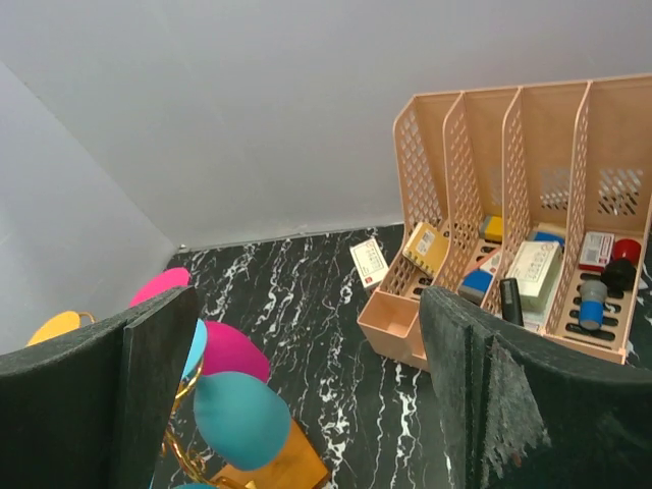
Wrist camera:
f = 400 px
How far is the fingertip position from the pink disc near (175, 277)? The pink disc near (175, 277) is 314 mm away.
